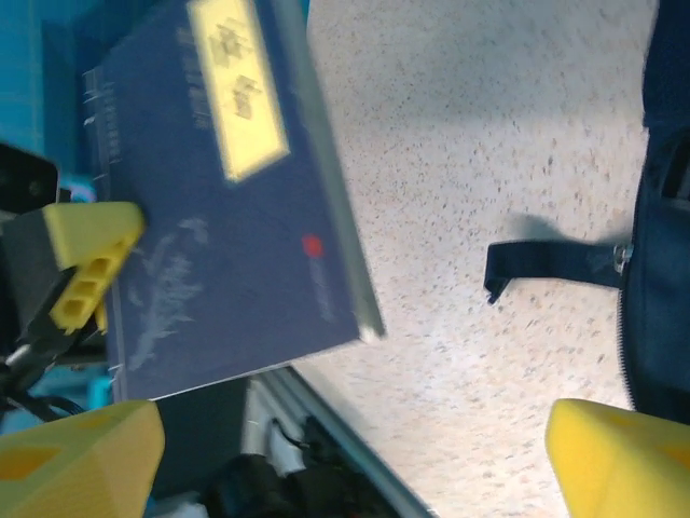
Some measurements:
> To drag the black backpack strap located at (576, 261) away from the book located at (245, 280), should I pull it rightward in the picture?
Yes.
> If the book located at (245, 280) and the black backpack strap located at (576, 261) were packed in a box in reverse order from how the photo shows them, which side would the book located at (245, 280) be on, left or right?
Right.
